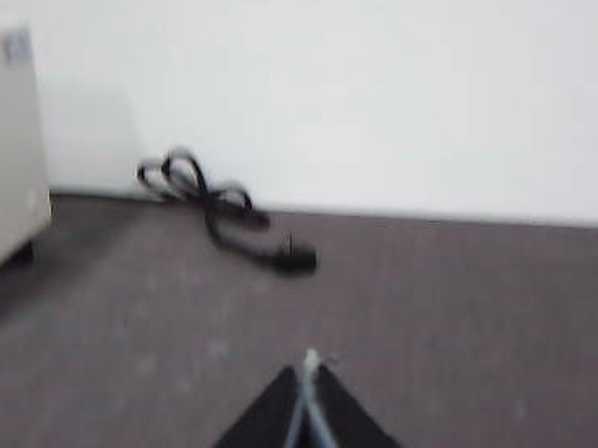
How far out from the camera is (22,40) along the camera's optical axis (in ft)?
1.962

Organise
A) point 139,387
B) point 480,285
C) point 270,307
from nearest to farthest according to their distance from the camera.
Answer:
point 139,387 → point 270,307 → point 480,285

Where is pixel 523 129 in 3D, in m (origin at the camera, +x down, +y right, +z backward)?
(-0.095, 0.226, -0.749)

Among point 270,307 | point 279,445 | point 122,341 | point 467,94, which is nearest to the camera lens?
point 279,445

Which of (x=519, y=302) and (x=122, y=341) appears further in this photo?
(x=519, y=302)

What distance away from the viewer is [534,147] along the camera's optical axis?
2.474 feet

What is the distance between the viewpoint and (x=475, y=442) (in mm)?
422

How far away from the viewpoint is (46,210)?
65.8cm

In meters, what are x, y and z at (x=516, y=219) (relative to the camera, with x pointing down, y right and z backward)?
(-0.004, 0.229, -0.781)

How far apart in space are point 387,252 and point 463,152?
153 mm

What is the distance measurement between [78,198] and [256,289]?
0.297 meters

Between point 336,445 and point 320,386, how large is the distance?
0.022m

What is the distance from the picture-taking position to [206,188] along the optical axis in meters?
0.782

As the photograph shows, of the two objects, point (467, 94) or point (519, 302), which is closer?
point (519, 302)

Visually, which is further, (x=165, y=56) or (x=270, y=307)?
(x=165, y=56)

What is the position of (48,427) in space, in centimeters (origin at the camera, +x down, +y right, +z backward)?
(11.7, -14.3, -42.7)

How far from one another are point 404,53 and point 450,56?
0.148 ft

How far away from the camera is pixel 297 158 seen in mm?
786

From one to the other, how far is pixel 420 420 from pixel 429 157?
0.384 m

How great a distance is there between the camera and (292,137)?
2.553ft

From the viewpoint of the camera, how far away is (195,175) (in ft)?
2.590

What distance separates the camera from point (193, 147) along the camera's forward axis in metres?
0.793

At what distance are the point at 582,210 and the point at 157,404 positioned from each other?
0.514 metres
